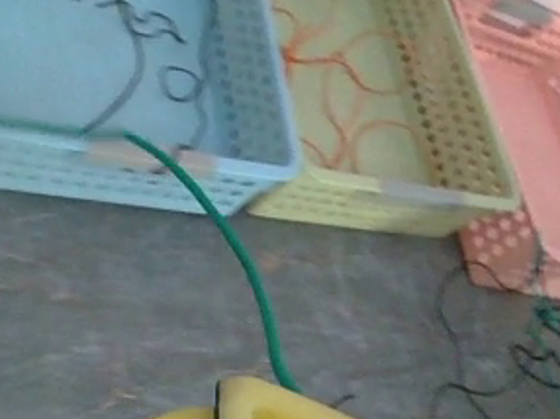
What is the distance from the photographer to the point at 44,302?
449mm

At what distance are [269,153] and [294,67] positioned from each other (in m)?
0.170

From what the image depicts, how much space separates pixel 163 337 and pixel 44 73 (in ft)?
0.653

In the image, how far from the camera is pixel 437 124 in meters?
0.686

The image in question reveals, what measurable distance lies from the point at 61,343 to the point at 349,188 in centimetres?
20.8

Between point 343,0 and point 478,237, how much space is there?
0.870 feet

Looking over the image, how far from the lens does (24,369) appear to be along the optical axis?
425 mm

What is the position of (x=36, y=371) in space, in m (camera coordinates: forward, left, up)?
(0.428, 0.136, -0.090)

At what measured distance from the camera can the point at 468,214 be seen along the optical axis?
60.9 centimetres

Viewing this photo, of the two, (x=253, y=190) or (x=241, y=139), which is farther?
(x=241, y=139)

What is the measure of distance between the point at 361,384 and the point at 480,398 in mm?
112

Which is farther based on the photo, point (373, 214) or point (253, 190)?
point (373, 214)

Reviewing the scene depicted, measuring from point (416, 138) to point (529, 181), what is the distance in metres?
0.146

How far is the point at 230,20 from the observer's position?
58.8 cm

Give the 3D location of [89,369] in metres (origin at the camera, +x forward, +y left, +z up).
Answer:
(0.447, 0.111, -0.092)

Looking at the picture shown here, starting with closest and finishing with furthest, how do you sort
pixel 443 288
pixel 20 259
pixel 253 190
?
1. pixel 20 259
2. pixel 253 190
3. pixel 443 288

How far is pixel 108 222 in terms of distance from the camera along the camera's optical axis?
0.497 meters

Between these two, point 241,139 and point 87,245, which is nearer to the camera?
point 87,245

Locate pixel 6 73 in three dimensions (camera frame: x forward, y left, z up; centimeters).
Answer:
(50.1, 18.5, 9.2)

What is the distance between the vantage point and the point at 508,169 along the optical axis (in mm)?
620

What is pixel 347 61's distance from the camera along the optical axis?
2.313 feet

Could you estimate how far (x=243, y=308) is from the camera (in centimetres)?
52.5

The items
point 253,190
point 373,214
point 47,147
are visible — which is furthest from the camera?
point 373,214
